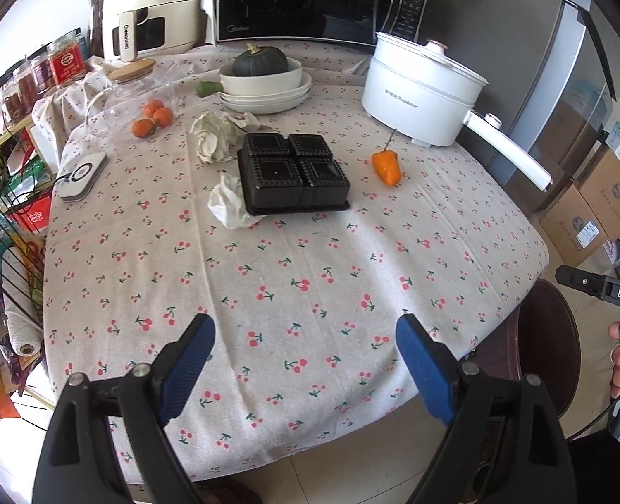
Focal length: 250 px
Relative to the camera, the orange pepper seen at column 387, row 166 sits at a depth of 306 millimeters.
Relative to the camera, the squash seen at column 261, row 62 sits at a depth of 332 millimeters.
Relative to the camera, the spot at column 433, row 309 sits at a depth of 220 millimeters.
Relative to the camera, the cherry-print tablecloth seen at column 298, row 278 sits at a depth of 239 millimeters.
Relative to the camera, the white electric pot seen at column 419, row 100 sits at a depth of 342 millimeters.
Relative to the camera, the black plastic tray seen at column 292, row 173 sits at a depth of 243 millimeters.
In this image, the depth of the spot at column 411, row 456 is roughly 384 millimeters.
Comparing the spot at column 462, row 230 with the spot at column 282, row 321, the nearer to the camera is the spot at column 282, row 321.
